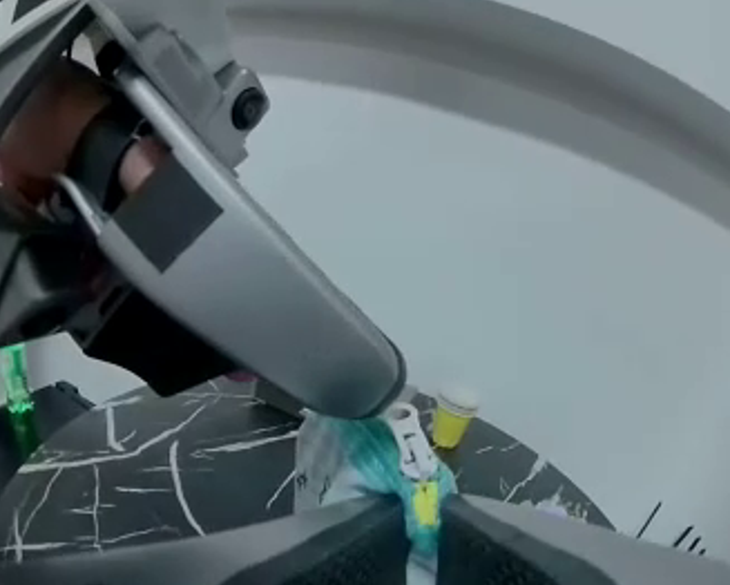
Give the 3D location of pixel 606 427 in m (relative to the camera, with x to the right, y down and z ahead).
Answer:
(0.575, 0.320, 0.638)

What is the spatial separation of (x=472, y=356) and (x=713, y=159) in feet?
2.47

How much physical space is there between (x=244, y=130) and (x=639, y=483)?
108.1 cm

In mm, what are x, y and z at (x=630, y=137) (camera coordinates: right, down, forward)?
(551, -359, 566)

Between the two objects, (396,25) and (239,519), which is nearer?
(239,519)

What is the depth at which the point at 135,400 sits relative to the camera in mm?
460

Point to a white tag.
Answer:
(409, 440)

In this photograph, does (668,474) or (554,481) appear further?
(668,474)

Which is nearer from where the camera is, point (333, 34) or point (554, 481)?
point (554, 481)

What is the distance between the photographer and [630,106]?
55.4 centimetres

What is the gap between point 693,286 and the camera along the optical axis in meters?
0.56

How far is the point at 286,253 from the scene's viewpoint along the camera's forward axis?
0.08 m

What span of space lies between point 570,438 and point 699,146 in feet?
2.54

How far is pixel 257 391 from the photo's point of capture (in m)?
0.55

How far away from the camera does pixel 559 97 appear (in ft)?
1.95

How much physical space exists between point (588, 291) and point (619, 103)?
426mm

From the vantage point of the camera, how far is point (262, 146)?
745 mm

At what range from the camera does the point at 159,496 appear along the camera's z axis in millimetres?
310
